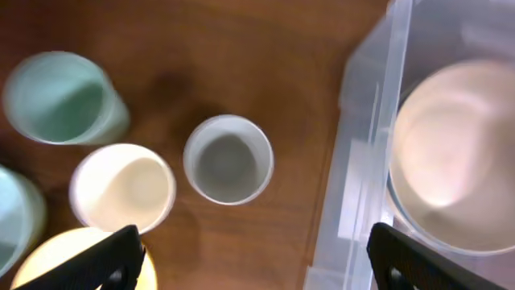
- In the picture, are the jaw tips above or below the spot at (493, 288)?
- In the picture, the jaw tips are above the spot at (493, 288).
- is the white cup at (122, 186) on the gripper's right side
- No
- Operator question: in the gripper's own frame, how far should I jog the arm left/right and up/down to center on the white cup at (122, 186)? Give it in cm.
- Move the gripper 15.0 centimeters left and 9.5 centimeters down.
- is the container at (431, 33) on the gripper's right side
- Yes
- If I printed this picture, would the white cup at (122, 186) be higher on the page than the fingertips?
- Yes.
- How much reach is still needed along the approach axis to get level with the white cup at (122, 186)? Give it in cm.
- The white cup at (122, 186) is 16.8 centimeters ahead.
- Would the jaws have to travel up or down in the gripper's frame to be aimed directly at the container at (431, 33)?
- For pointing at the container at (431, 33), the required vertical shift in gripper coordinates is up.
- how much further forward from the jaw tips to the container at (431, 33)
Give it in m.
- Looks like 0.230 meters.
